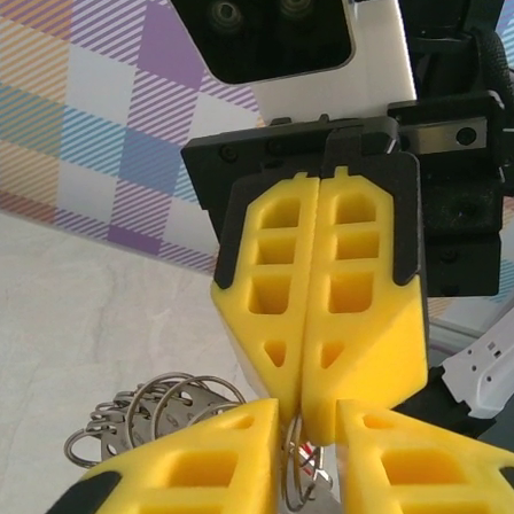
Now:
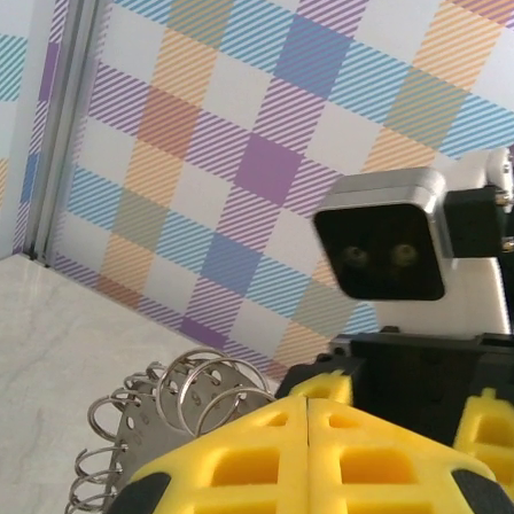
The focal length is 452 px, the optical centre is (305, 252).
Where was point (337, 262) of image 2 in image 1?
moved
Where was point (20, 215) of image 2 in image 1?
out of view
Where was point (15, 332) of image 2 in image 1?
out of view
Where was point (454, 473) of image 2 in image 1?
on the gripper
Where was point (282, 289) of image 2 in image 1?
hidden
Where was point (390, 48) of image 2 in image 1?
out of view
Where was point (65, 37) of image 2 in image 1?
out of view
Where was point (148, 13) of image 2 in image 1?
out of view
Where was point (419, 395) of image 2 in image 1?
moved
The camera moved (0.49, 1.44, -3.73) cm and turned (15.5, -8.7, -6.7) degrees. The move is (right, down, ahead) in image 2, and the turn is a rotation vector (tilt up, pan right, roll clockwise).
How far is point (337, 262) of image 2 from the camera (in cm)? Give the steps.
Match in image 1: it moved, so can't triangulate
Estimated depth ≈ 16.2 cm
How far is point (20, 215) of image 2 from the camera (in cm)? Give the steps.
Match in image 1: out of view, so can't triangulate
Estimated depth ≈ 75.2 cm
